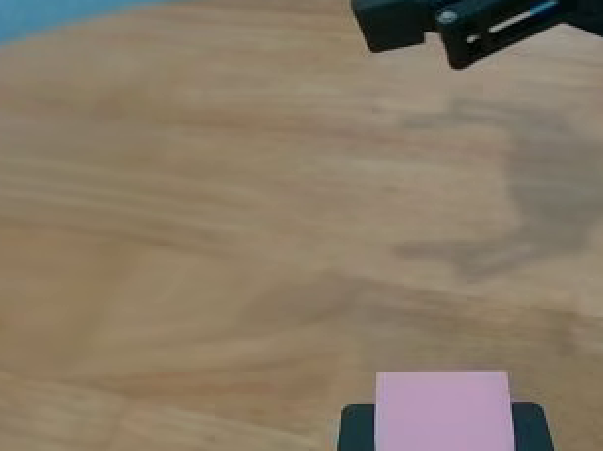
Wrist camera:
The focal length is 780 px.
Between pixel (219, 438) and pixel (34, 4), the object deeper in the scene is pixel (34, 4).
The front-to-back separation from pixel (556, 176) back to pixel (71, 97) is 10.0 cm.
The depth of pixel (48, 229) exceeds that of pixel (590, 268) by 6.9 cm.
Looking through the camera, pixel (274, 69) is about 44.9 cm away.
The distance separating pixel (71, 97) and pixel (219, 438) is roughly 24.6 cm.
